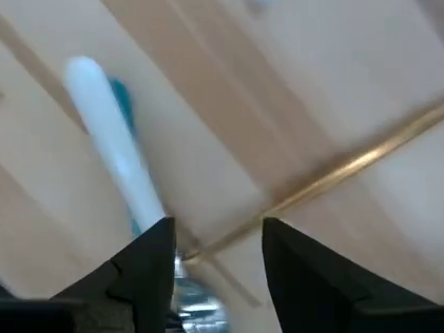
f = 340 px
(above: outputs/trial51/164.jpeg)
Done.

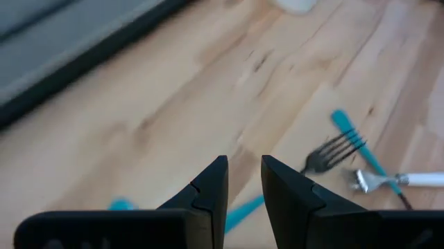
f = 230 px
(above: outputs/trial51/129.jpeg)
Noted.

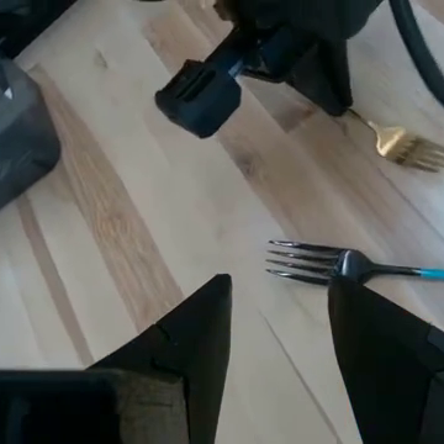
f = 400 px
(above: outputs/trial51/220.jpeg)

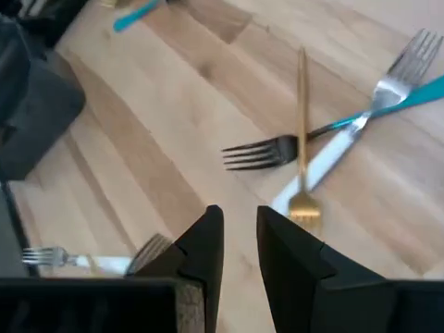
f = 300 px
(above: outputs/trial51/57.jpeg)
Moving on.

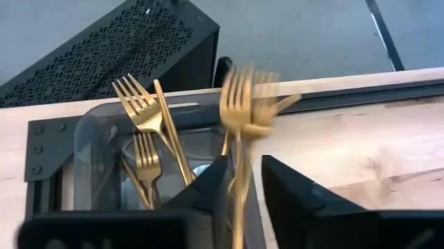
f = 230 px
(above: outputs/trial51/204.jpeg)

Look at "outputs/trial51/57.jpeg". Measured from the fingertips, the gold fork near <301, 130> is 17.0 cm away.
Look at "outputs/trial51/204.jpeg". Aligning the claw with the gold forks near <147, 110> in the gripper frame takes 7.2 cm left and 0.6 cm up.
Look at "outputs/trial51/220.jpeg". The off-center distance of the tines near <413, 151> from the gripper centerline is 10.0 cm right.
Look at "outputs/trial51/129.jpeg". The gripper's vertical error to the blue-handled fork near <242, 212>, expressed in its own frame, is 9.9 cm down.
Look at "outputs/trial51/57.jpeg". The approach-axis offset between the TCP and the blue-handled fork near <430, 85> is 13.0 cm.
